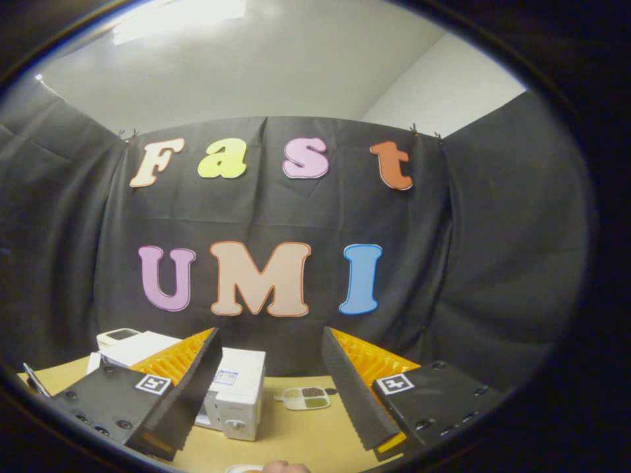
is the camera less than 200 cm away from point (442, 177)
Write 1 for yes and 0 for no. 1
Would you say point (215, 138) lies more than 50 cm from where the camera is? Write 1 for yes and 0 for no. 1
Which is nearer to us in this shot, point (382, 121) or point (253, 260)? point (253, 260)
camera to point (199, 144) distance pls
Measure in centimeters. 78.6
